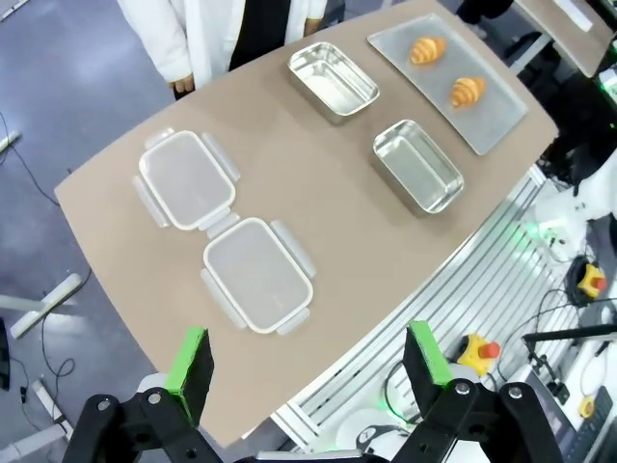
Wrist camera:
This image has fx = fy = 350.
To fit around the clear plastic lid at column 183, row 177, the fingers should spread 13.2 cm.
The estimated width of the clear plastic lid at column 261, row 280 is 13.4 cm.
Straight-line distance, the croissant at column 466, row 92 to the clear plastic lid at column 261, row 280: 65.2 cm.
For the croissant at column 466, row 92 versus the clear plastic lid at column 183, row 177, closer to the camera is the clear plastic lid.
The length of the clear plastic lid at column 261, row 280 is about 19.1 cm.
